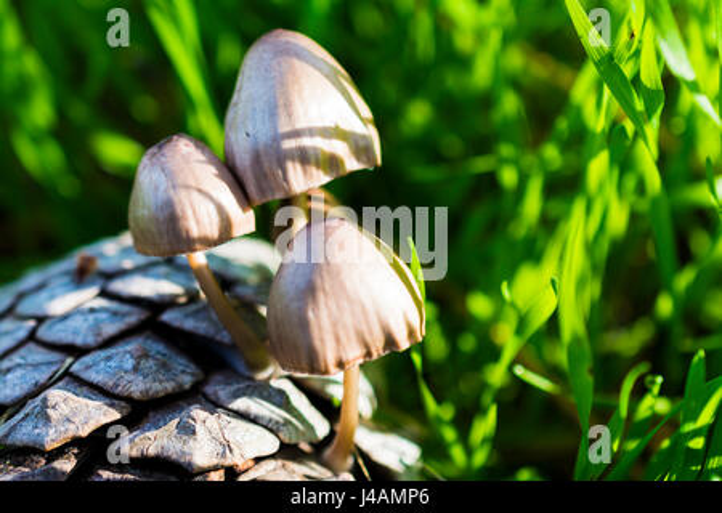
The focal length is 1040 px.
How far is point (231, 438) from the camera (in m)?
0.132
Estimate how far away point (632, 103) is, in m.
0.133
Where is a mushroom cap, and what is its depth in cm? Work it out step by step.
Pixel: (296, 119)
Edges: (283, 31), (304, 191)
Size in the image = √((304 − 283)² + (191 − 31)²) = 161 px
Physical size ≈ 2.1 cm
Distance from the camera = focal length × physical size / size in the image = 1040 × 2.1 / 161 = 13.6 cm
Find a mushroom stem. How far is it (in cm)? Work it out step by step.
Pixel: (230, 318)
Edges: (190, 254), (265, 374)
Size in the image = √((265 − 190)² + (374 − 254)²) = 142 px
Physical size ≈ 2.0 cm
Distance from the camera = focal length × physical size / size in the image = 1040 × 2.0 / 142 = 14.6 cm
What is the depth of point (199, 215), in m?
0.132
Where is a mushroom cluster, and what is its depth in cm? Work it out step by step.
Pixel: (292, 165)
Edges: (251, 47), (350, 464)
Size in the image = √((350 − 251)² + (464 − 47)²) = 429 px
Physical size ≈ 5.5 cm
Distance from the camera = focal length × physical size / size in the image = 1040 × 5.5 / 429 = 13.3 cm
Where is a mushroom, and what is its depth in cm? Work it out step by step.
Pixel: (342, 311)
Edges: (339, 218), (342, 468)
Size in the image = √((342 − 339)² + (468 − 218)²) = 250 px
Physical size ≈ 3.1 cm
Distance from the camera = focal length × physical size / size in the image = 1040 × 3.1 / 250 = 12.9 cm
